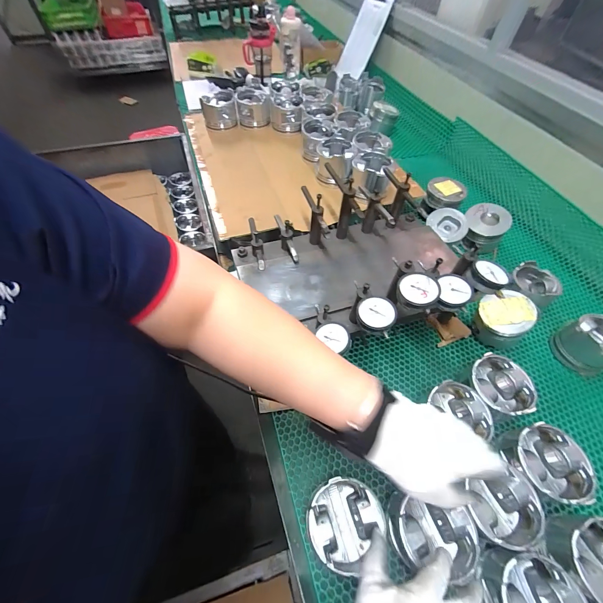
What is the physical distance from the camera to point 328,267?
561 mm

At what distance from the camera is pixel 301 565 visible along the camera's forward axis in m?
0.41

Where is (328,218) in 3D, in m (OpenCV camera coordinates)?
(0.066, -0.201, 0.685)

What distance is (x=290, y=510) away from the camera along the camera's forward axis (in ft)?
1.44

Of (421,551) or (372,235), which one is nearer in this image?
(421,551)

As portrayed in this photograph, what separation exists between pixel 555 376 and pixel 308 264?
1.888 feet

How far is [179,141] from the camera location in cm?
134.5

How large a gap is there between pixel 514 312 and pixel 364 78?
1.29 m

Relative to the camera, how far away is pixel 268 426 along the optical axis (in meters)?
0.51

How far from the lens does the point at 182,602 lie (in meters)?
0.47

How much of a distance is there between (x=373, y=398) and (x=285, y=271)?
32.9cm

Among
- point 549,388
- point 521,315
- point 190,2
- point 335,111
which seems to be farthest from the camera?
point 190,2

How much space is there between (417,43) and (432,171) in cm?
54.6

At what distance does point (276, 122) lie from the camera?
0.92 meters

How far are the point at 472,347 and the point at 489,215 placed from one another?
0.37 metres

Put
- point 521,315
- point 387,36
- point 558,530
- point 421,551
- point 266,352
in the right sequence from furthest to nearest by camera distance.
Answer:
point 387,36 > point 521,315 > point 558,530 > point 421,551 > point 266,352

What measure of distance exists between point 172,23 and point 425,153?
214.5cm

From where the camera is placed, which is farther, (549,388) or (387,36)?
(387,36)

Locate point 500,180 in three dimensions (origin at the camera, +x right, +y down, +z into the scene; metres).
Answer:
(0.649, -0.394, 0.920)

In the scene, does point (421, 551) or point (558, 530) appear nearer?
point (421, 551)

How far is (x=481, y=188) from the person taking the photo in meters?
0.97

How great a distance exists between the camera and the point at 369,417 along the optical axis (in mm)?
261

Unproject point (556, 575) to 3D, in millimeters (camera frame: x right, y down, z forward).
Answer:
(322, 347, 356)
